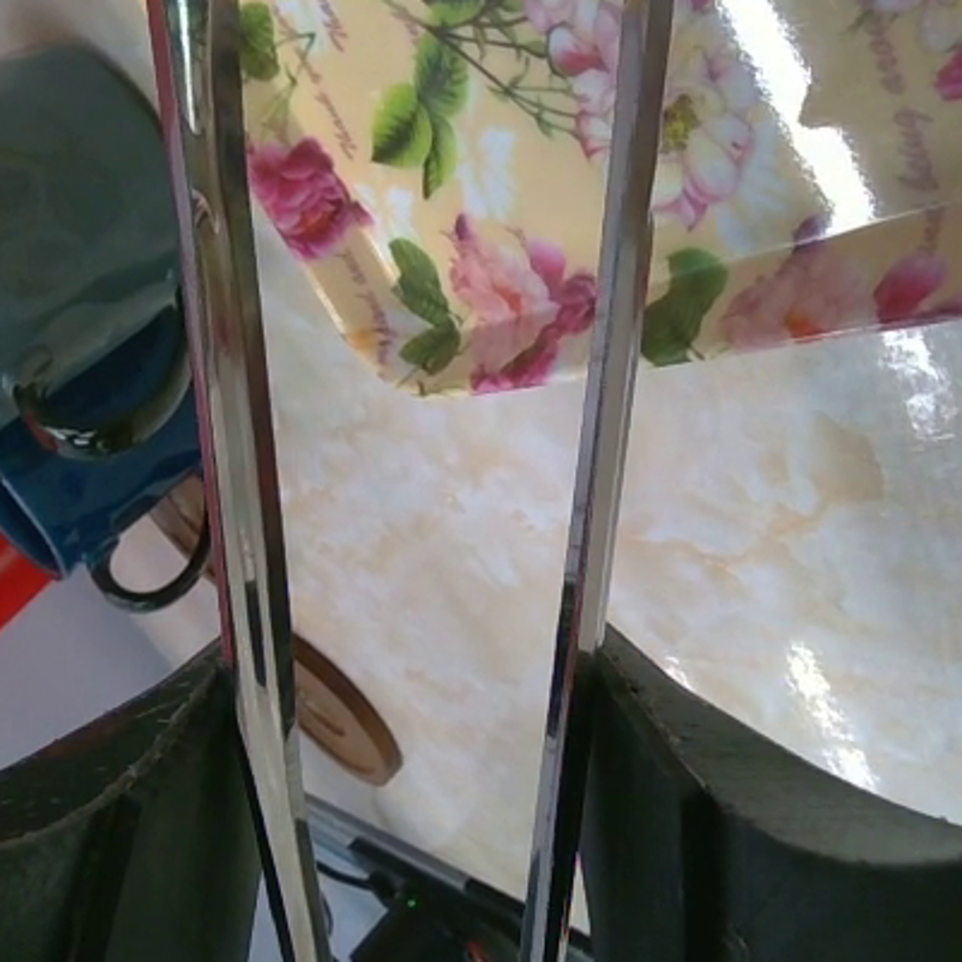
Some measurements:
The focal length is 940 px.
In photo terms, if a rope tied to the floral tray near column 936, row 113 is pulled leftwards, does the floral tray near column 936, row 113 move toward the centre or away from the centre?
toward the centre
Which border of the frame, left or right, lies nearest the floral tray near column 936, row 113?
right
